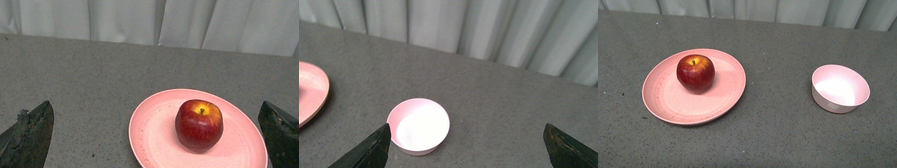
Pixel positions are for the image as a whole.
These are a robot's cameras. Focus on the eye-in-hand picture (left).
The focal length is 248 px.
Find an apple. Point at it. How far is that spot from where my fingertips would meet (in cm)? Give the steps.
Where the fingertips would meet: pixel (155, 108), depth ≈ 10.2 cm
Apple: pixel (199, 125), depth ≈ 37.4 cm
Ahead = object depth − fingertip depth = 37.4 − 10.2 = 27.2 cm
Right of the fingertips ≈ 9.4 cm
Down from the fingertips ≈ 7.5 cm
Total distance = √(ahead² + right² + down²) = √(27.2² + 9.4² + 7.5²) = 29.7 cm
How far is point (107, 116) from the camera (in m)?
0.478
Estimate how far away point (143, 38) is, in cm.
71.5
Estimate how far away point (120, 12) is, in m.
0.683
